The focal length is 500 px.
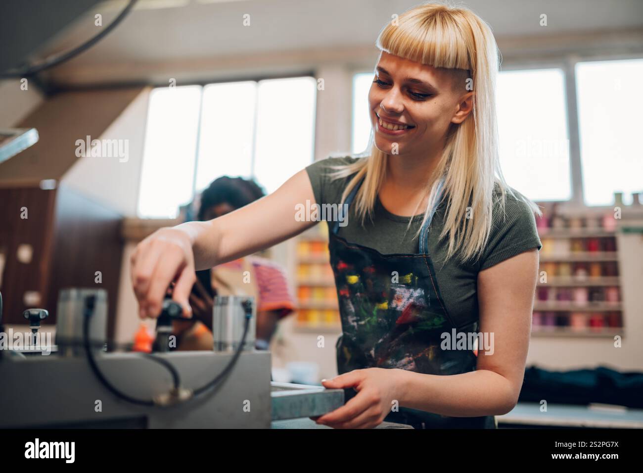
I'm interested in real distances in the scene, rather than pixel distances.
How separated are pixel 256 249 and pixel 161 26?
401 centimetres

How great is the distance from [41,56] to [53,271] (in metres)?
1.70

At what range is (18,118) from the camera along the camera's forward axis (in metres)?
4.70

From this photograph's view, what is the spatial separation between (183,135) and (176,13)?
114cm

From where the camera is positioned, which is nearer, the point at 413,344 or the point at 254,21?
the point at 413,344

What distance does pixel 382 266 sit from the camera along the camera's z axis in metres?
0.88

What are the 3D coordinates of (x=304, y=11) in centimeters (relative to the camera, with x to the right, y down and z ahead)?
(-13, -178, 398)

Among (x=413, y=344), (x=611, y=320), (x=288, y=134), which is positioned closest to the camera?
(x=413, y=344)

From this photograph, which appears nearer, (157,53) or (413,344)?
(413,344)

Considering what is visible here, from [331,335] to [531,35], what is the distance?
292cm

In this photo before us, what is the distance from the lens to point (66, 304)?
476 mm

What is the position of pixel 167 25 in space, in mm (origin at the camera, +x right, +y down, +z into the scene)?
(-1280, -1758, 4199)

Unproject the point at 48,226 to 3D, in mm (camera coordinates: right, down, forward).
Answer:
(-2091, -74, 3861)

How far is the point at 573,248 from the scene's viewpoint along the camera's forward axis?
3.67 meters

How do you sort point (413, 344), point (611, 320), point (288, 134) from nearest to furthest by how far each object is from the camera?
1. point (413, 344)
2. point (611, 320)
3. point (288, 134)

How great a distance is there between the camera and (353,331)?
36.0 inches

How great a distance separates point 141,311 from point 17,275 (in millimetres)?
3939

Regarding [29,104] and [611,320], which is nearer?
[611,320]

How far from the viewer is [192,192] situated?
15.4ft

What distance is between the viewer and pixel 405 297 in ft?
2.79

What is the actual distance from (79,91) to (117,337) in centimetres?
249

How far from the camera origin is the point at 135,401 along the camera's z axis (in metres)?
0.47

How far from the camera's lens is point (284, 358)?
12.6ft
